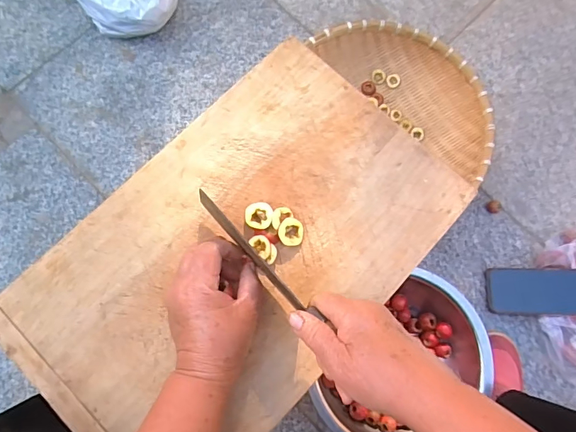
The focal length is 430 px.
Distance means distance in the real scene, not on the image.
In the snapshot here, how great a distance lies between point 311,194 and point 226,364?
200mm

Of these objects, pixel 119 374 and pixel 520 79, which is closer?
pixel 119 374

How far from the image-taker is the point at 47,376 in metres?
0.402

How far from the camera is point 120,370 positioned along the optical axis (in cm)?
40.7

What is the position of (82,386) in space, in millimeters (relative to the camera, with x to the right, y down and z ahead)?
(-200, 166, 401)

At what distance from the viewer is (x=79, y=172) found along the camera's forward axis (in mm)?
754

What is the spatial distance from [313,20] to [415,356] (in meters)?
0.732

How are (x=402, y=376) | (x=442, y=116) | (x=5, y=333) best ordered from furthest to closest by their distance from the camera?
(x=442, y=116) → (x=5, y=333) → (x=402, y=376)

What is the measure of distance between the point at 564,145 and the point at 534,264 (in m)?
0.245

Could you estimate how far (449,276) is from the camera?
0.768 m

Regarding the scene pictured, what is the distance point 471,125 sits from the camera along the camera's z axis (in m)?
0.776

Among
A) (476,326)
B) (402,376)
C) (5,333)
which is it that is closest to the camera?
(402,376)

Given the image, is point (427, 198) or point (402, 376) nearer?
point (402, 376)

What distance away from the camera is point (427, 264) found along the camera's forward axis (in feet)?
2.517

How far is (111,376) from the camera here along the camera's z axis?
0.405 m

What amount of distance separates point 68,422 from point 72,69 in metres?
0.657

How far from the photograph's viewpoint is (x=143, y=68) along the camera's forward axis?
0.809 meters

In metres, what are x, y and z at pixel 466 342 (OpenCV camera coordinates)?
(0.282, 0.201, 0.698)

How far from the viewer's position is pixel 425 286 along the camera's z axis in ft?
2.429

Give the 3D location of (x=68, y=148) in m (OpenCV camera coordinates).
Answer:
(-0.407, -0.124, 0.763)

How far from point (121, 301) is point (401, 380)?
10.87 inches

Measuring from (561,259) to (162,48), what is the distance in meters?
0.820

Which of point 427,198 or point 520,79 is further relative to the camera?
point 520,79
